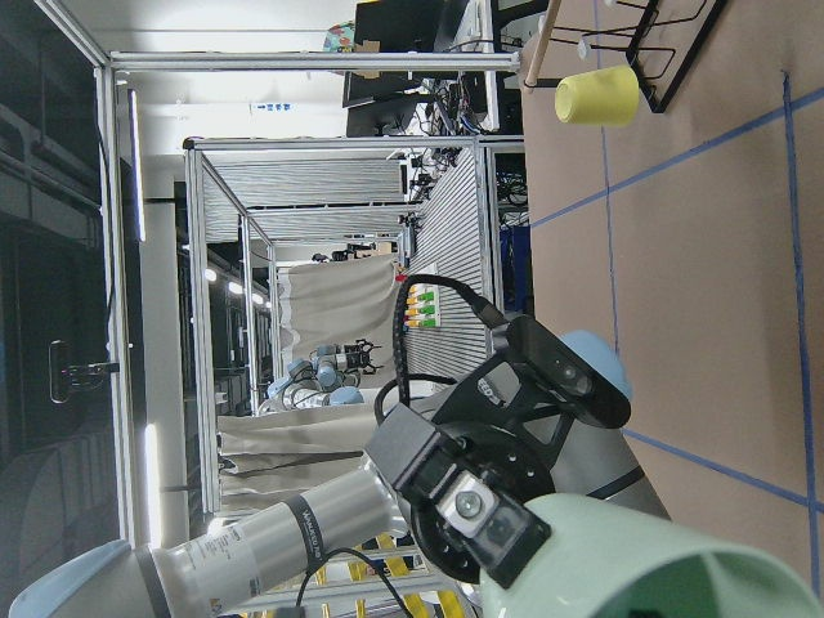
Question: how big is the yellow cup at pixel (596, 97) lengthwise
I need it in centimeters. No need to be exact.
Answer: around 10 cm

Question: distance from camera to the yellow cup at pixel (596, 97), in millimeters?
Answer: It's about 735 mm away.

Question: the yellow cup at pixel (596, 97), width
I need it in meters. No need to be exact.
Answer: About 0.07 m, judging by the image.

